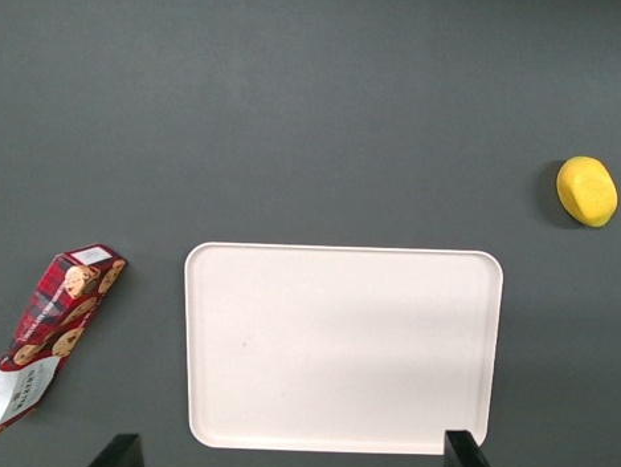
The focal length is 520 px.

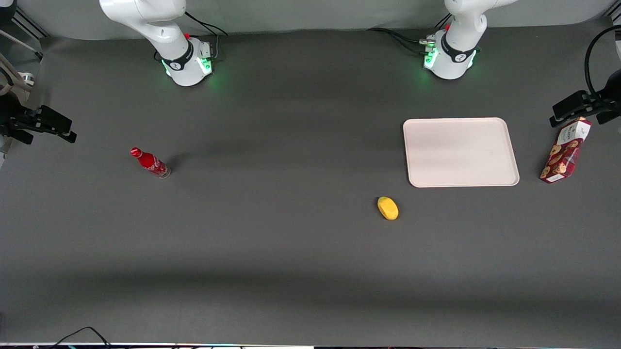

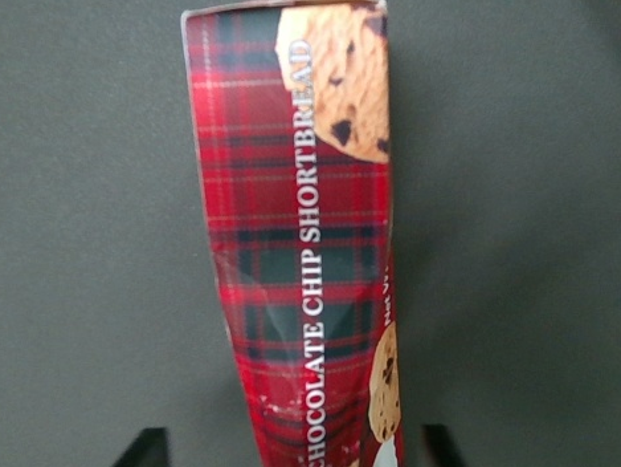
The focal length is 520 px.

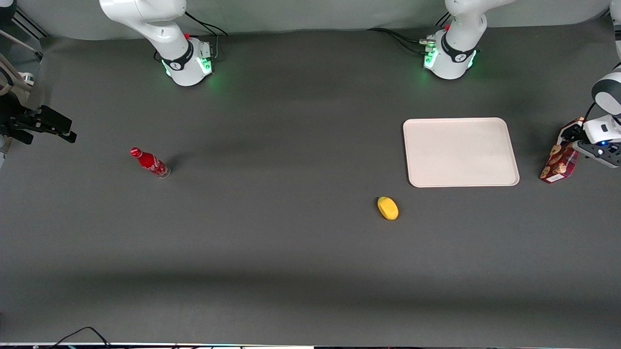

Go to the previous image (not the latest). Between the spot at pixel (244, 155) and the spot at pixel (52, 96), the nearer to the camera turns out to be the spot at pixel (244, 155).
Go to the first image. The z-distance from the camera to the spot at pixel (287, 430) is 638 mm.
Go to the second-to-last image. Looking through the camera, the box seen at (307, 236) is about 114 mm away.
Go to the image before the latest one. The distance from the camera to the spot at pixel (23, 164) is 198 mm.
